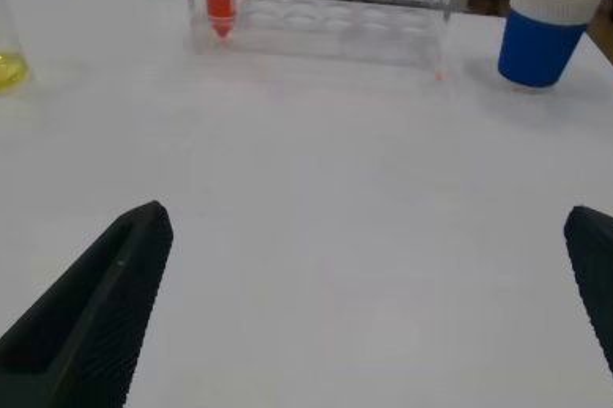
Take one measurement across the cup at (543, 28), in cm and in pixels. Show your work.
True span ≈ 6.3 cm
Edges: (507, 22), (580, 35)
Span in the image = √((580 - 507)² + (35 - 22)²) = 74 px
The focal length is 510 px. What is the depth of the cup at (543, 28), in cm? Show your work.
Depth = focal length · true span / span in the image = 510 · 6.3 / 74 = 43.4 cm
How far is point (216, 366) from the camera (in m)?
0.250
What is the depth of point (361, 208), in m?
0.345
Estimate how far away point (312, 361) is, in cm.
25.7
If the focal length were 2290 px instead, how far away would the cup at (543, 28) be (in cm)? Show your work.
Depth = focal length · true span / span in the image = 2290 · 6.3 / 74 = 195.0 cm
